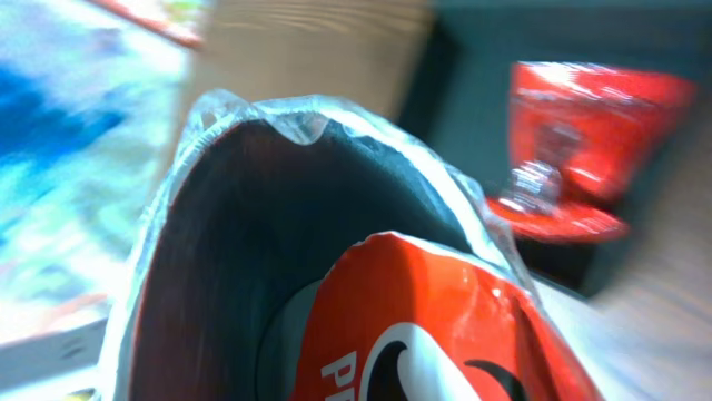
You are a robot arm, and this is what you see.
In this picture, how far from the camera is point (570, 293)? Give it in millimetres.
285 millimetres
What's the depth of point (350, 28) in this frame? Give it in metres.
0.488 metres
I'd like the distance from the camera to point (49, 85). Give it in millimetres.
717 millimetres
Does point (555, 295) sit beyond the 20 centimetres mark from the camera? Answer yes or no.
yes
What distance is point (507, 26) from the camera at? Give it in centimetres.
29.6 centimetres
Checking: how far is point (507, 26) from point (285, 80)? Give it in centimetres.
36.4 centimetres
